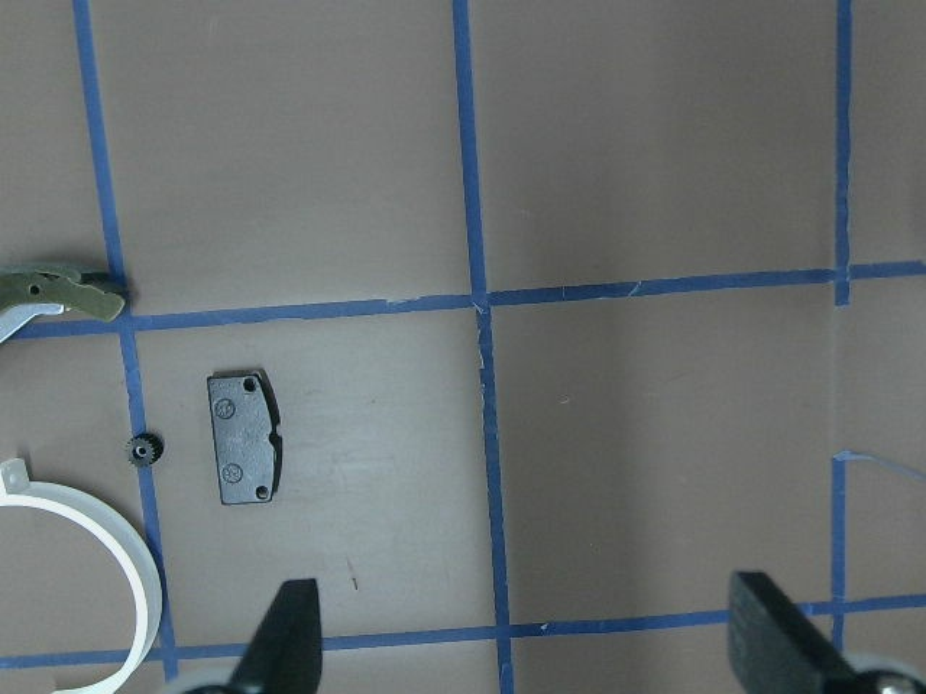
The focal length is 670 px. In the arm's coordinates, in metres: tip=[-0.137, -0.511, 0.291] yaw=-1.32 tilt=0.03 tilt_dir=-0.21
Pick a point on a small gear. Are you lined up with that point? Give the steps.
Small gear: pixel (141, 450)
Where the gripper would land: (483, 394)
Offset right in the image: about -0.234 m
Offset up in the image: about -0.032 m
Image right, in the arm's axes = (cos(yaw), sin(yaw)) = (cos(-1.32), sin(-1.32)) = (0.248, -0.969)
Image up, in the arm's axes = (-sin(yaw), cos(yaw)) = (0.969, 0.248)
Move = offset right * image right + offset up * image up = -0.234 * (0.248, -0.969) + (-0.032) * (0.969, 0.248) = (-0.089, 0.219) m
Goal = tip + move = (-0.137, -0.511) + (-0.089, 0.219) = (-0.226, -0.292) m
Distance to move = sqrt((-0.089)^2 + 0.219^2) = 0.236 m
Lined up (within 0.02 m)? 0.236 >= 0.02, so no
